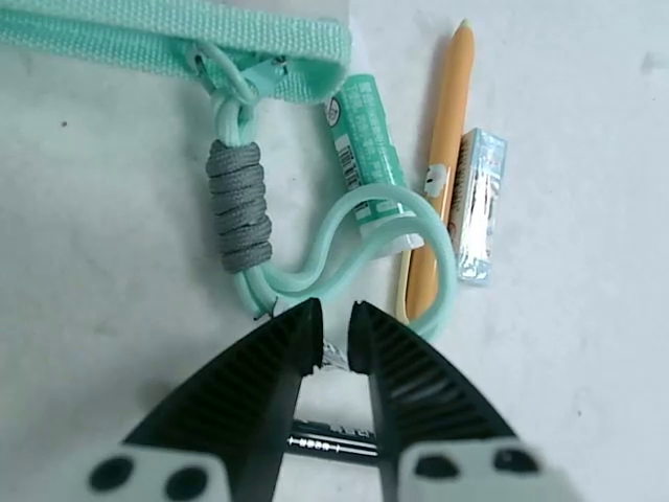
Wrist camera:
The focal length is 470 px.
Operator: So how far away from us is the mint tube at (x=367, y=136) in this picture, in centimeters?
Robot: ~14.9 centimeters.
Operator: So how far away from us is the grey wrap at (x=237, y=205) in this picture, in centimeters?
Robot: ~12.7 centimeters.
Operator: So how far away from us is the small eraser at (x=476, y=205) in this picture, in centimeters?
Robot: ~17.3 centimeters.
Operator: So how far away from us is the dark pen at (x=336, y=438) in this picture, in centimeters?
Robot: ~13.8 centimeters.
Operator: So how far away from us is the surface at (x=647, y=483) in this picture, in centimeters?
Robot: ~20.8 centimeters.
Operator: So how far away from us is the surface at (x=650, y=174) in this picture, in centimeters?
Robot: ~24.9 centimeters.
